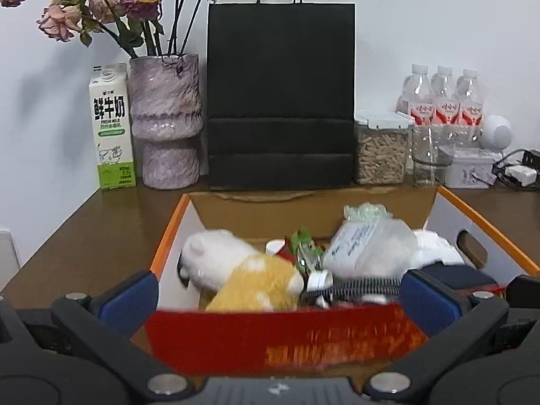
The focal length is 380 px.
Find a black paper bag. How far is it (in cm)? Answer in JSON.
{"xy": [281, 98], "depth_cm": 64.4}
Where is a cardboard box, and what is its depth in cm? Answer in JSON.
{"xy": [278, 335], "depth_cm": 25.4}
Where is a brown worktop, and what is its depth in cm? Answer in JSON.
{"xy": [90, 241], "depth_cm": 48.7}
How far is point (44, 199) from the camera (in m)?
0.796
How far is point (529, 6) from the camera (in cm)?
69.5
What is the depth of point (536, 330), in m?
0.069
